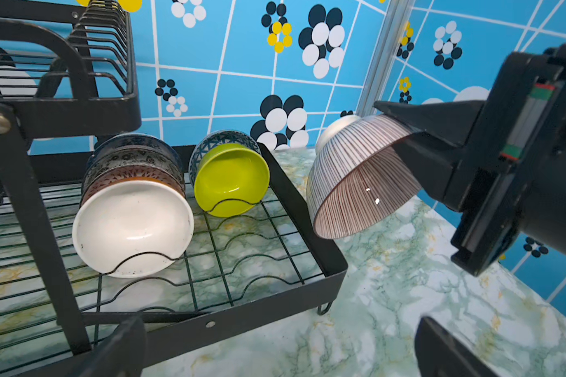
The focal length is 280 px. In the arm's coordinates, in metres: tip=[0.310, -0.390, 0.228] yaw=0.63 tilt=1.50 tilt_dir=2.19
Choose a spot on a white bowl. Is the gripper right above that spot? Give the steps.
White bowl: at (131, 225)
Spot straight below the gripper: below the picture
Error right in the picture ~ -0.152 m
Error up in the picture ~ 0.206 m
Picture right, in the arm's axes = (cos(yaw), sin(yaw)) = (cos(0.63), sin(0.63)) = (0.808, 0.589)
Picture up, in the arm's axes = (-sin(yaw), cos(yaw)) = (-0.589, 0.808)
Move = error right * picture right + error up * picture up = -0.152 * (0.808, 0.589) + 0.206 * (-0.589, 0.808) = (-0.244, 0.077) m
New position = tip + move = (0.310, -0.390) + (-0.244, 0.077) = (0.066, -0.313) m
Length of the move = sqrt((-0.244)**2 + 0.077**2) = 0.256 m
Lined up (within 0.02 m)? 0.256 >= 0.02, so no
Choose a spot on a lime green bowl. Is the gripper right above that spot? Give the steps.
Lime green bowl: at (230, 182)
Spot straight below the gripper: below the picture
Error right in the picture ~ -0.045 m
Error up in the picture ~ 0.320 m
Picture right, in the arm's axes = (cos(yaw), sin(yaw)) = (cos(0.63), sin(0.63)) = (0.808, 0.589)
Picture up, in the arm's axes = (-sin(yaw), cos(yaw)) = (-0.589, 0.808)
Move = error right * picture right + error up * picture up = -0.045 * (0.808, 0.589) + 0.320 * (-0.589, 0.808) = (-0.225, 0.232) m
New position = tip + move = (0.310, -0.390) + (-0.225, 0.232) = (0.085, -0.158) m
Length of the move = sqrt((-0.225)**2 + 0.232**2) = 0.323 m
Lined up (within 0.02 m)? 0.323 >= 0.02, so no
